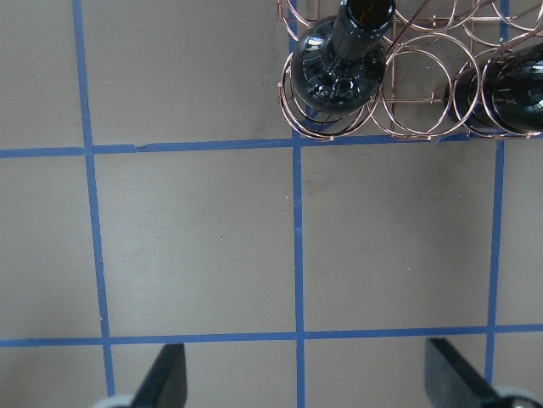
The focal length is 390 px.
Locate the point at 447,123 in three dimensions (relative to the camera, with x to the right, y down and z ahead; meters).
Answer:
(0.197, -0.089, 0.451)

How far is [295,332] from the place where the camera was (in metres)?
0.491

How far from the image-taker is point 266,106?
0.452 meters

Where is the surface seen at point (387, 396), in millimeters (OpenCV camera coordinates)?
(142, 250, 502)

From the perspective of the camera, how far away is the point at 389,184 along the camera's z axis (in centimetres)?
46.3

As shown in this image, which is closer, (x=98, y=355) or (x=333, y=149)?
(x=333, y=149)

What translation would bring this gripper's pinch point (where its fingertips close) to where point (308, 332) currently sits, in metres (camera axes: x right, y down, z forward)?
(0.029, 0.104, 0.331)

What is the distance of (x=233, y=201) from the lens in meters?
0.468

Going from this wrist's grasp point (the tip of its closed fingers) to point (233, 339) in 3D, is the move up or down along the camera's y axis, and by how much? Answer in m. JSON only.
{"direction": "down", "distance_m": 0.114}

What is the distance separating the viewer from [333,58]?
0.262 m

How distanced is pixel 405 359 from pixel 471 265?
0.144 metres

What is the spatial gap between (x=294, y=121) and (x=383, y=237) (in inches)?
7.29

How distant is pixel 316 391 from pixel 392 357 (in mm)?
106

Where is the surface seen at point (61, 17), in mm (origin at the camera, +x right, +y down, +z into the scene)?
(-243, -207, 440)

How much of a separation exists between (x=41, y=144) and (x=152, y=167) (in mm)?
132

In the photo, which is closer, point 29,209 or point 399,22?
point 399,22

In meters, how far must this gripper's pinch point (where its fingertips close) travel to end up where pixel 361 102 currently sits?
0.197

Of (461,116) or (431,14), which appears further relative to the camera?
(431,14)

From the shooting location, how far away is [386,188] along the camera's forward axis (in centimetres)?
46.4

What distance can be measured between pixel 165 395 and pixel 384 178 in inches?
15.36

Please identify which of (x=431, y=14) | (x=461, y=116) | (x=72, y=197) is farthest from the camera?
(x=72, y=197)

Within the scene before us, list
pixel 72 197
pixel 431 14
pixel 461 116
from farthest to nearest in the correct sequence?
pixel 72 197 > pixel 431 14 > pixel 461 116

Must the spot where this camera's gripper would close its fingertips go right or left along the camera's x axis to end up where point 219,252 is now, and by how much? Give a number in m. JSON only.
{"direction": "left", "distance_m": 0.080}

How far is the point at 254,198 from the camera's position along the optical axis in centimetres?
46.7

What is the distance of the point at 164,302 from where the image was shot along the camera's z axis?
48.7 centimetres

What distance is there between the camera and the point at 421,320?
1.598 feet

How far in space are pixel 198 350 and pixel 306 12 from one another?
1.394 ft
